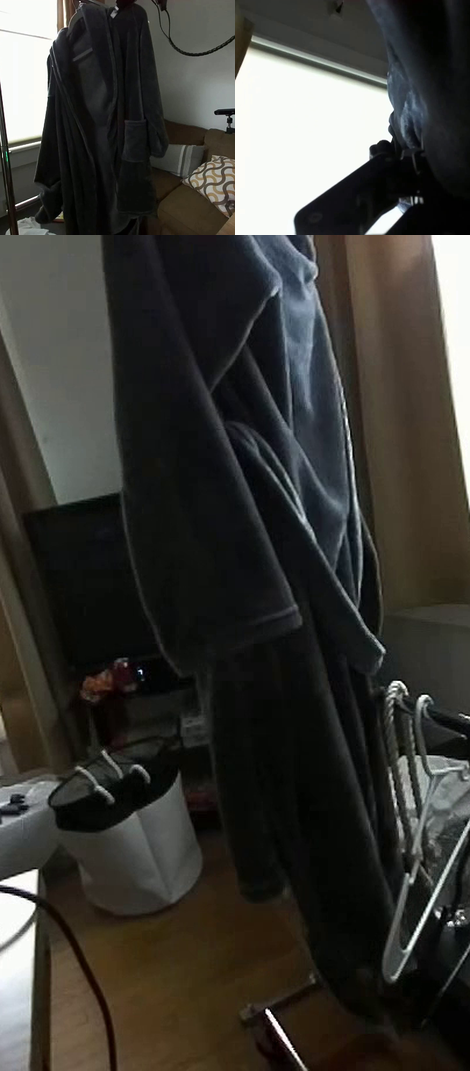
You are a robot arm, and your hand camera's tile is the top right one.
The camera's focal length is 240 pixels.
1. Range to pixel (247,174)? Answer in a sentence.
As far as I can tell, pixel (247,174) is 111 cm from the camera.
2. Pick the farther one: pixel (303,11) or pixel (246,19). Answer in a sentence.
Of pixel (303,11) and pixel (246,19), the one with the larger depth is pixel (303,11).
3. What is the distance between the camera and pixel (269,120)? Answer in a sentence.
The estimated depth of pixel (269,120) from the camera is 121 cm.
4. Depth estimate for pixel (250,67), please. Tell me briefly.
Along the camera's viewing axis, pixel (250,67) is 124 cm out.
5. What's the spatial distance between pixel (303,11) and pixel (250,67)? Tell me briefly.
As the crow flies, pixel (303,11) to pixel (250,67) is 51 cm.
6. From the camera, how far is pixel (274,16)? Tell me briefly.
From the lens, pixel (274,16) is about 140 cm away.
